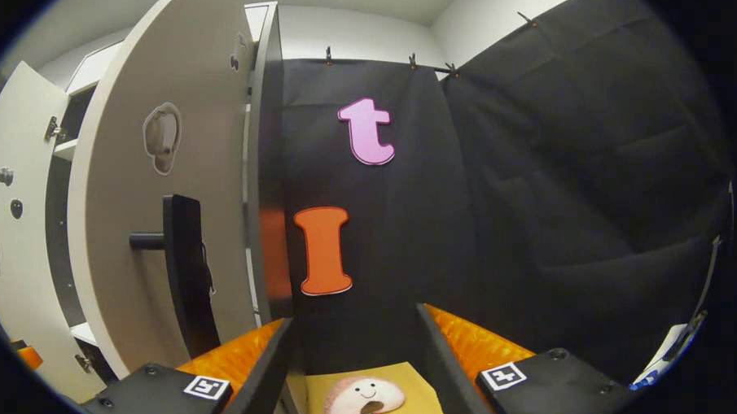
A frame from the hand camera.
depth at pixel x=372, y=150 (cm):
87
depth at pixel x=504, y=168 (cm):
79
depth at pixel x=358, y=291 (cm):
80
